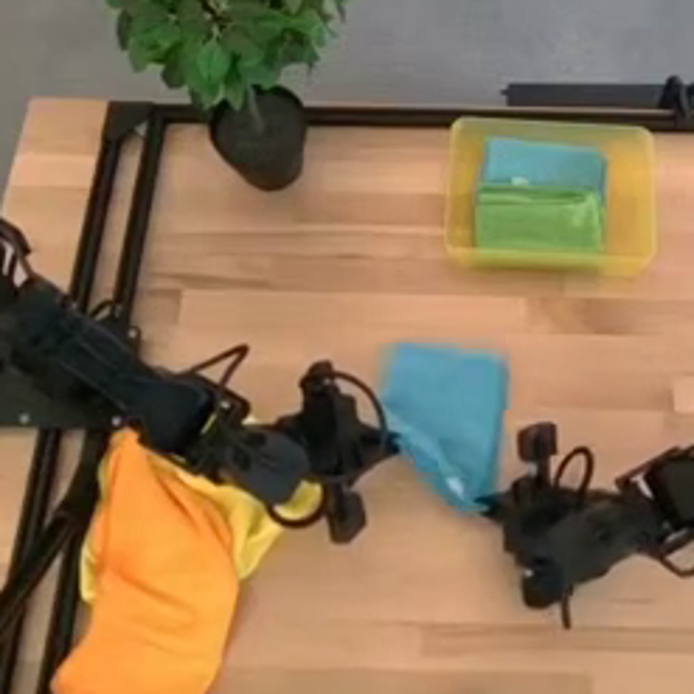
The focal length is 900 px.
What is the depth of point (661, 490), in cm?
84.6
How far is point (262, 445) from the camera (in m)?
0.78
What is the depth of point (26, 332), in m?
0.69
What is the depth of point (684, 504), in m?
0.83
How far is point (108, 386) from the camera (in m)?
0.75
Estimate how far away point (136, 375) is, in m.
0.77
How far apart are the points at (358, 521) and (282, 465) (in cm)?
10.8
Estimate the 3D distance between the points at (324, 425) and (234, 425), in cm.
8.3
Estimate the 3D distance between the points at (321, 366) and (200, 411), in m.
0.14
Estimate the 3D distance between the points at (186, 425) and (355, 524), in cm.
18.1
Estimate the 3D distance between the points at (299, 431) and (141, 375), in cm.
16.4
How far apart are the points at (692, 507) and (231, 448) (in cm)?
41.7
